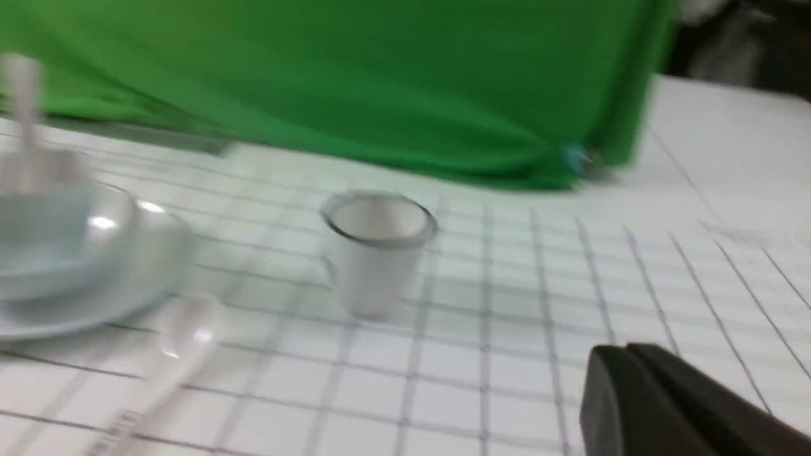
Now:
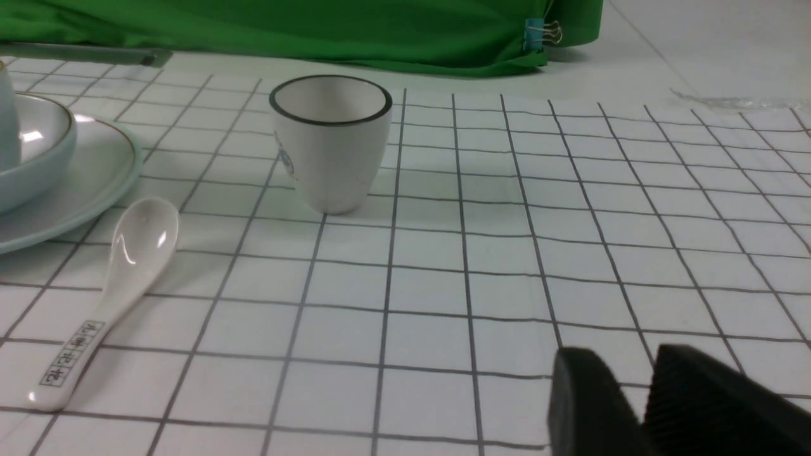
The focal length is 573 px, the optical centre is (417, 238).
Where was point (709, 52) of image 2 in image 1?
[739, 181]
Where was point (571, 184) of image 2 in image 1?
[593, 305]
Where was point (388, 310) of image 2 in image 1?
[407, 424]
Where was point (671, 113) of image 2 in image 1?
[695, 242]
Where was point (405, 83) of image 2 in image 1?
[441, 190]
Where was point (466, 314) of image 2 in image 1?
[480, 436]
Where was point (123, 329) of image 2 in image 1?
[155, 420]
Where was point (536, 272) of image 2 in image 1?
[551, 397]
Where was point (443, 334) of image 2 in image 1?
[456, 453]
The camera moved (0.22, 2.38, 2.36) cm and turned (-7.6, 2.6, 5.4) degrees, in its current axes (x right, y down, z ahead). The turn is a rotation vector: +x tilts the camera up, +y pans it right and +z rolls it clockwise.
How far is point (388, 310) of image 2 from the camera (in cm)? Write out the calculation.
Same point in image 1: (407, 424)
Lens distortion: small
Without the rotation = (407, 424) rotated by (7.6, -2.6, -5.4) degrees = (395, 345)
Parallax in y = 345 - 310 = 35 px
Pixels from centre = 345 - 238 = 107 px
Depth = (focal length × move down - pixels from centre × move ahead) / parallax = (573 × 2.38 - 107 × 2.36) / 35 = (1363.74 - 252.52) / 35 = 1111.22 / 35 = 31.7 cm
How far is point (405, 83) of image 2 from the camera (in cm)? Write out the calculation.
Same point in image 1: (441, 190)
Lens distortion: small
Without the rotation = (441, 190) rotated by (7.6, -2.6, -5.4) degrees = (407, 111)
Parallax in y = 111 - 83 = 28 px
Pixels from centre = 111 - 238 = -127 px
Depth = (focal length × move down - pixels from centre × move ahead) / parallax = (573 × 2.38 - (-127) × 2.36) / 28 = (1363.74 - (-299.72)) / 28 = 1663.46 / 28 = 59.4 cm
